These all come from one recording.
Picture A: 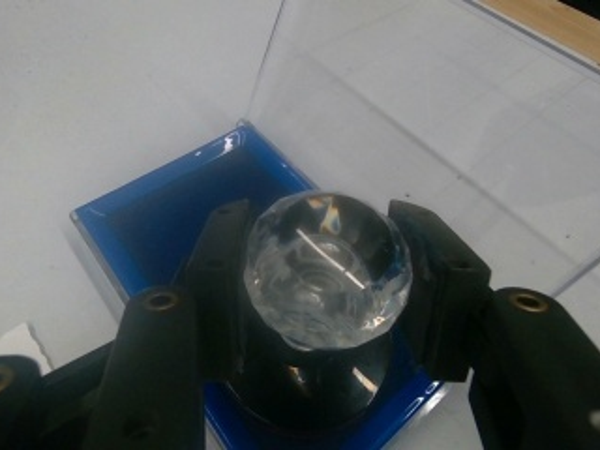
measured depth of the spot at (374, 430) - 110 millimetres.
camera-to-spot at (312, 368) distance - 97 millimetres.
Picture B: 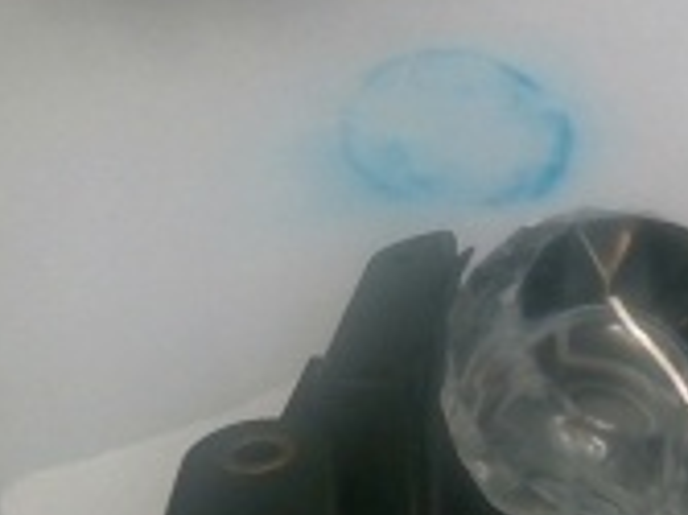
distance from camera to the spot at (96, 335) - 169 millimetres.
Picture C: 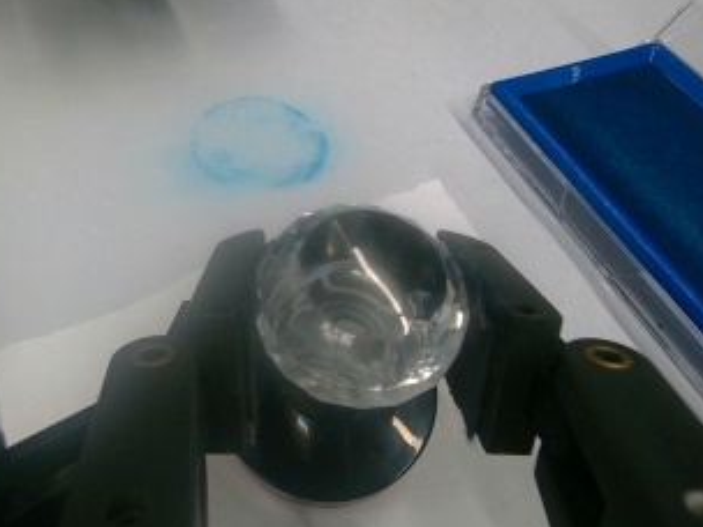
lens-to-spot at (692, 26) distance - 259 millimetres.
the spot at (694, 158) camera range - 184 millimetres.
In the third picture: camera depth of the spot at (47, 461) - 60 millimetres.
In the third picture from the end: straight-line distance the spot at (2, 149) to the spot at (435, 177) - 210 millimetres.
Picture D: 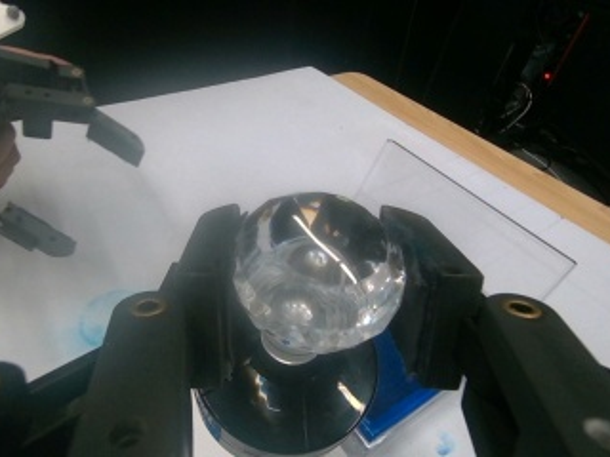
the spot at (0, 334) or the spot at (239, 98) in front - The spot at (0, 334).
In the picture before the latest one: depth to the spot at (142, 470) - 50 millimetres.
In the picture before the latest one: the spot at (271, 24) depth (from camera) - 216 millimetres.
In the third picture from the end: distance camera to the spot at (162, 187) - 187 millimetres.
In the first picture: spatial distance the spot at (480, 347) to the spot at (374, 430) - 50 millimetres.
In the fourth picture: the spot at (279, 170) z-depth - 412 millimetres.
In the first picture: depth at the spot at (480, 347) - 75 millimetres.
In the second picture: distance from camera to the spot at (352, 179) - 185 millimetres.
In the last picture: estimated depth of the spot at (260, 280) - 79 millimetres.
